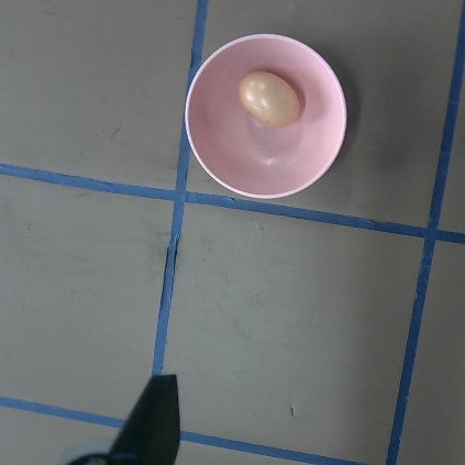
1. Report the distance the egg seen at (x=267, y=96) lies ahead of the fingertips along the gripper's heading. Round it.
30 centimeters
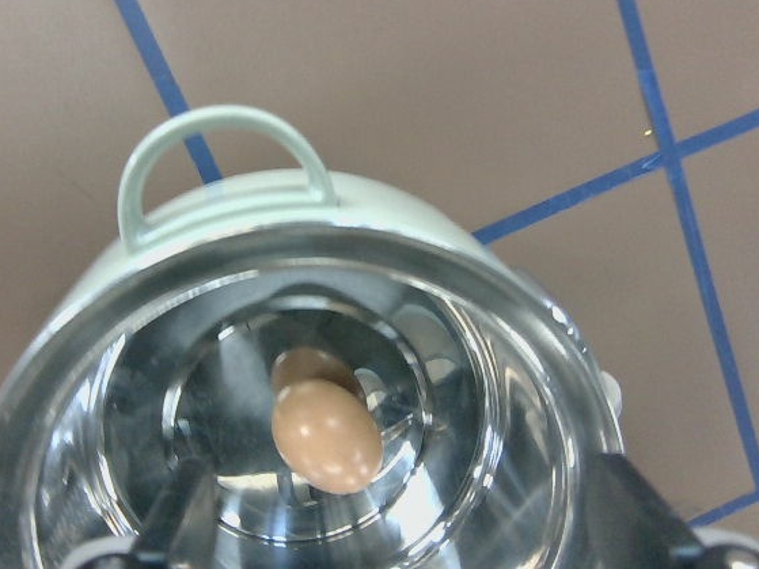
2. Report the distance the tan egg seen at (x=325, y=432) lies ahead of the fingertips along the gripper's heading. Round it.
10 centimeters
